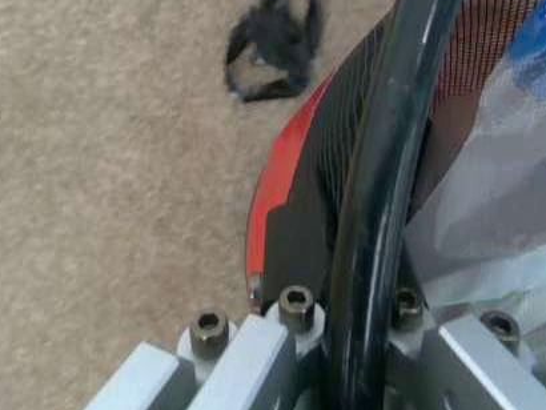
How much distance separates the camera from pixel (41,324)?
0.317 m
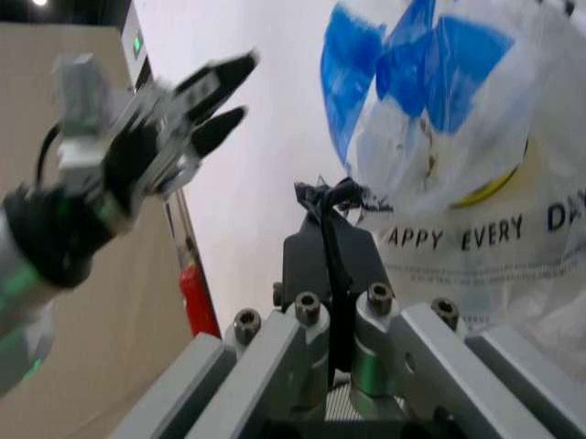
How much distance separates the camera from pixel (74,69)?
0.218 m
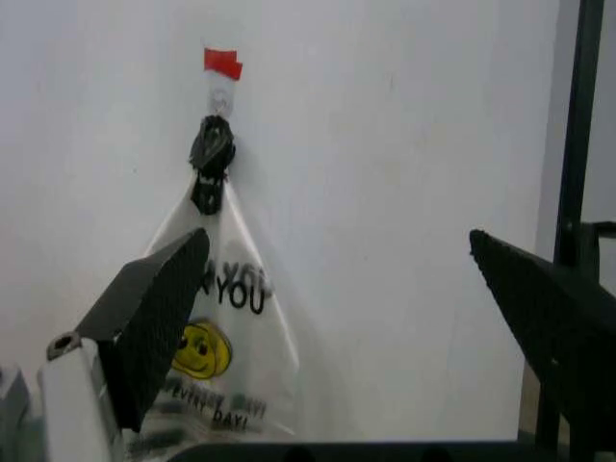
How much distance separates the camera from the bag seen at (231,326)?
0.463 m
